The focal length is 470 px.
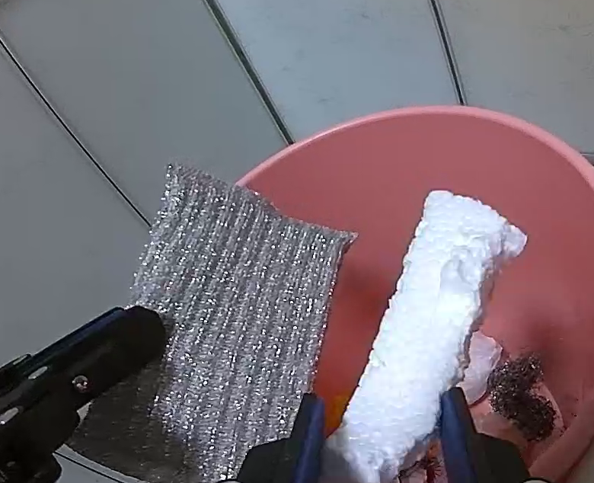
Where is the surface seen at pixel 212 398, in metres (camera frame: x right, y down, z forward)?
(-0.030, 0.053, 0.153)

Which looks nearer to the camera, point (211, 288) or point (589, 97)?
point (211, 288)

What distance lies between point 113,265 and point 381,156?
504 millimetres

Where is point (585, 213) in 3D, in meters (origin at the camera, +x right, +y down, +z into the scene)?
(0.113, -0.013, 0.160)

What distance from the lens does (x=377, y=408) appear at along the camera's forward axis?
0.372ft

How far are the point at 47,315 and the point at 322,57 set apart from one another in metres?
0.597

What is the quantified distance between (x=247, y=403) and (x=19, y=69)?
566 mm

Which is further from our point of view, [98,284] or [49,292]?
[98,284]

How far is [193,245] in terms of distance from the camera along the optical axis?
180 millimetres

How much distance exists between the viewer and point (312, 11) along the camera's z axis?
2.326 ft

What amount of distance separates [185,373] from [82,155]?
0.537m

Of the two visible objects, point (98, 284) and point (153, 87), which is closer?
point (98, 284)

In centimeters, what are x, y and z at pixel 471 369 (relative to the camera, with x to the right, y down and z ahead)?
(13.0, 9.6, 32.6)

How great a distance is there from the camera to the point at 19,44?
49.4 cm

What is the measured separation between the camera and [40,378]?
0.114m

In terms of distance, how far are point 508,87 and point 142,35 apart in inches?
22.86

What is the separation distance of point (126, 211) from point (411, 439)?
63.2 cm

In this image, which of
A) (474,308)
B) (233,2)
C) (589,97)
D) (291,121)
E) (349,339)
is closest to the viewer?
(474,308)

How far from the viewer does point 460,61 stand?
0.673 metres

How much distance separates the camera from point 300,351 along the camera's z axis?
0.547 feet

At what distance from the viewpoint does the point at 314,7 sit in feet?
2.308

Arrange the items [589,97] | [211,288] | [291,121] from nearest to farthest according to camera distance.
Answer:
[211,288]
[589,97]
[291,121]

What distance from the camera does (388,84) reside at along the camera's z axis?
2.534 feet
